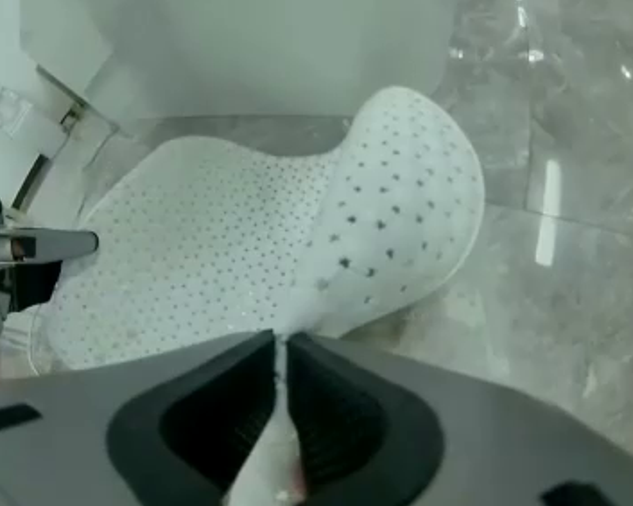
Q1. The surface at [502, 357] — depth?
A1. 229 mm

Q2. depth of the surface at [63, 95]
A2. 1800 mm

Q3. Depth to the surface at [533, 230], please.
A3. 245 mm

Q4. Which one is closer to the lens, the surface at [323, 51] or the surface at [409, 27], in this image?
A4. The surface at [409, 27]

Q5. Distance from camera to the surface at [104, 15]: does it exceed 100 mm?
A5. Yes

